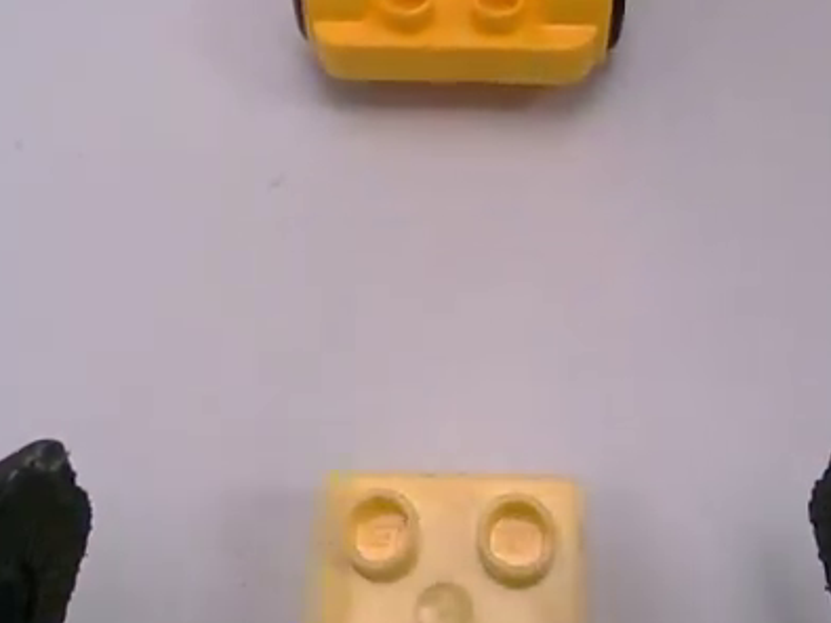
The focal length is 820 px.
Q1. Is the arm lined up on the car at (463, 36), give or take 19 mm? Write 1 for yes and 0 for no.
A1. 0

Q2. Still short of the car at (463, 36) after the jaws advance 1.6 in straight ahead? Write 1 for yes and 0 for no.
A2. 1

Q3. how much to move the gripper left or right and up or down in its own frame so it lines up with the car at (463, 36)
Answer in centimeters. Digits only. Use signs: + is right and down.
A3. 0.4, -3.3

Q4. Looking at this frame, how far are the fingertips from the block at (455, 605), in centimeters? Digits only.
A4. 1.4

